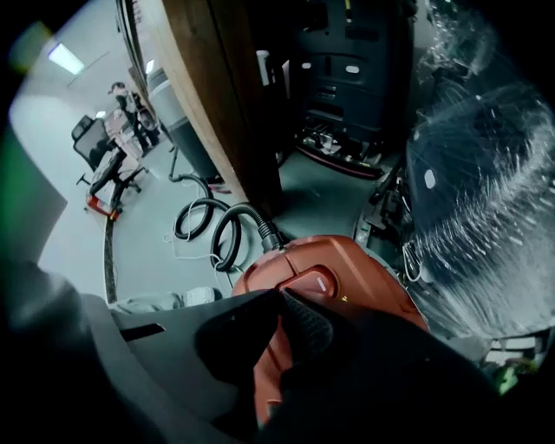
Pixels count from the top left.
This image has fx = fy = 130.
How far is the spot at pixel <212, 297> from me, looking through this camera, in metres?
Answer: 0.488 metres
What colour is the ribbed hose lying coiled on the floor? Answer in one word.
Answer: Black
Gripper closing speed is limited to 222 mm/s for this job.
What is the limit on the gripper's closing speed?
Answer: The gripper's closing speed is limited to 222 mm/s.
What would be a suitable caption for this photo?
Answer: A wrist camera looks down at a vacuum-like machine with a hose, in a cluttered workspace with an office chair in the background.
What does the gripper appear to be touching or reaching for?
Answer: Its dark fingertips are at the top of the rounded reddish-orange machine, and they seem to be touching or nearly touching it.
